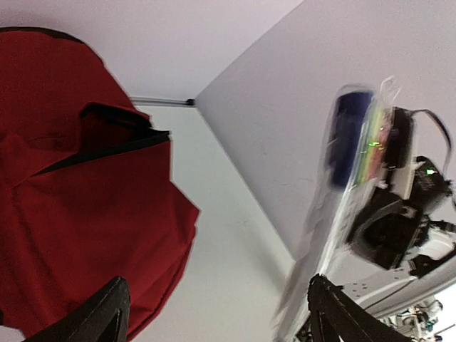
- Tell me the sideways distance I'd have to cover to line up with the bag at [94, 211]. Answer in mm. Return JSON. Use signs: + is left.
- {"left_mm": 102}
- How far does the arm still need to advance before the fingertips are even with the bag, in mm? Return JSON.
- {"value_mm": 78}
